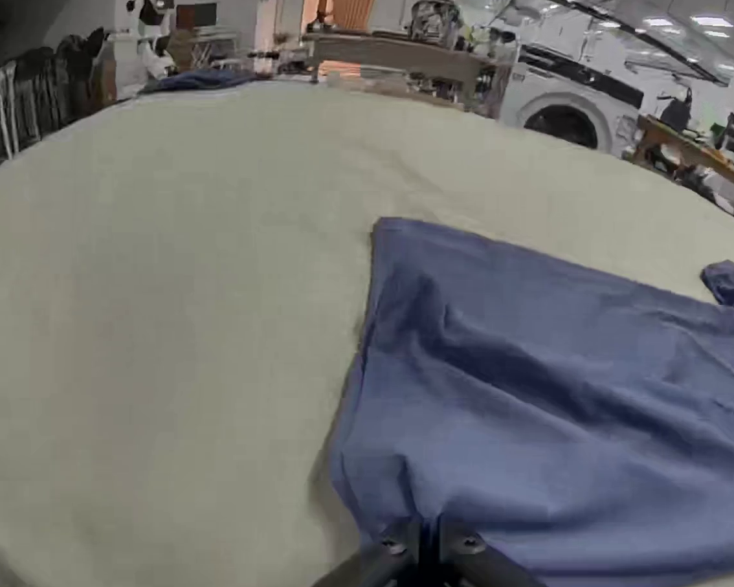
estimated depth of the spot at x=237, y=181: 38 centimetres.
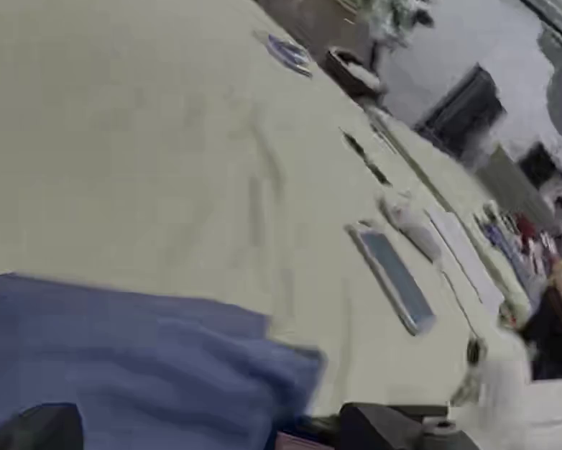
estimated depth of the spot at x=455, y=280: 64 centimetres.
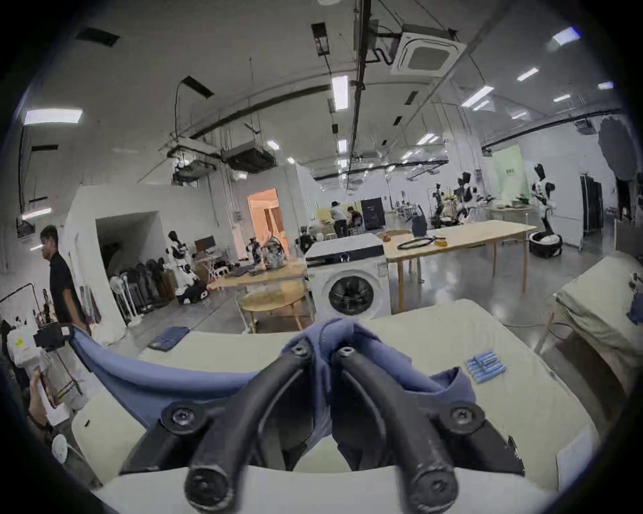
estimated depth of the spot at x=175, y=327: 105 centimetres.
